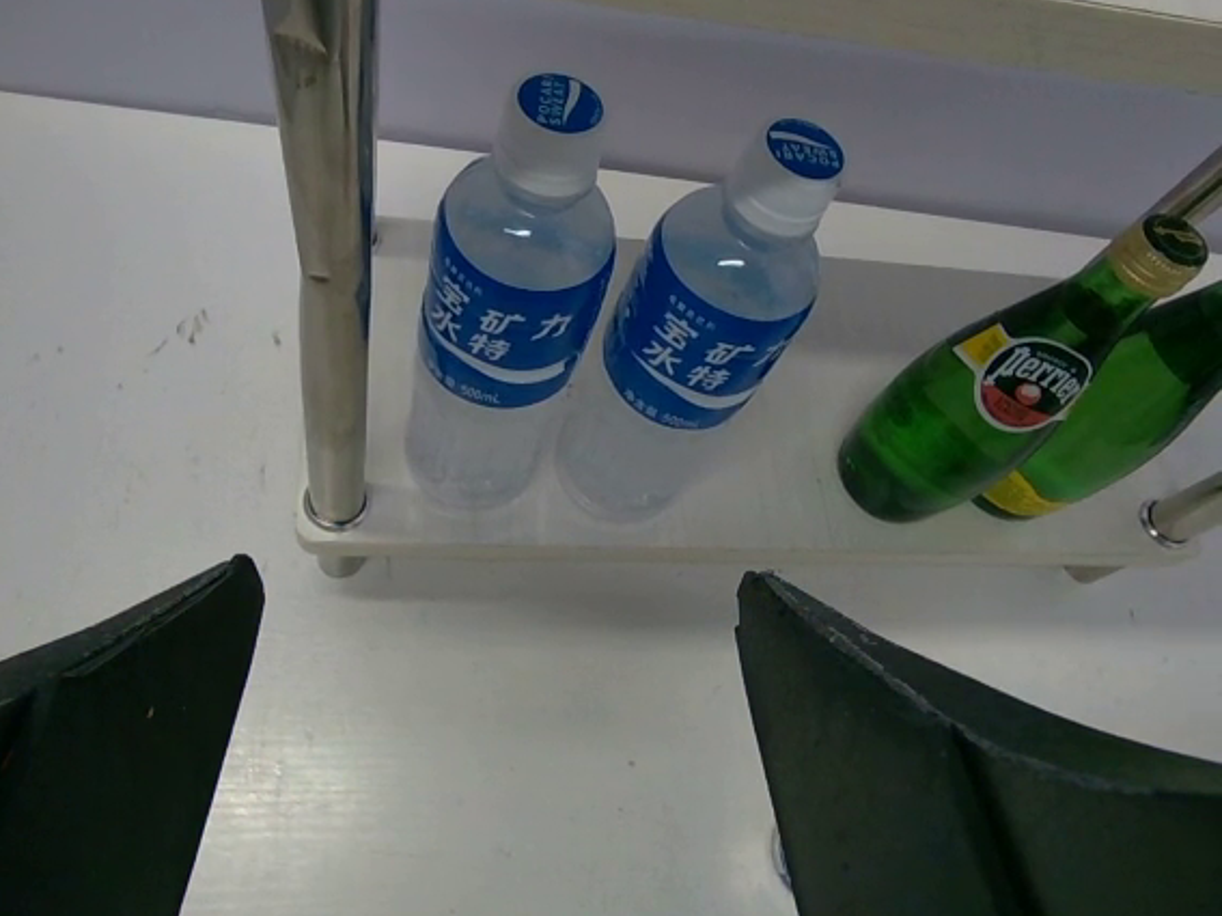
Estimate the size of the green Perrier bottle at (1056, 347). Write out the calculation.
Actual span ~ 18.4 cm
Edge pixels: (850, 495), (1203, 243)
Apparent span = sqrt((1203 - 850)**2 + (495 - 243)**2) = 434 px
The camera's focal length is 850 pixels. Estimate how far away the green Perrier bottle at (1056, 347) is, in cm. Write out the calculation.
Distance = focal length * actual span / apparent span = 850 * 18.4 / 434 = 36.0 cm
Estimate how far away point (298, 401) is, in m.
0.483
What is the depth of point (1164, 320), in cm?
35.3
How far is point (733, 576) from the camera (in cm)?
48.4
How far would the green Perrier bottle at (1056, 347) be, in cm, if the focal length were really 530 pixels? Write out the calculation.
Distance = focal length * actual span / apparent span = 530 * 18.4 / 434 = 22.5 cm
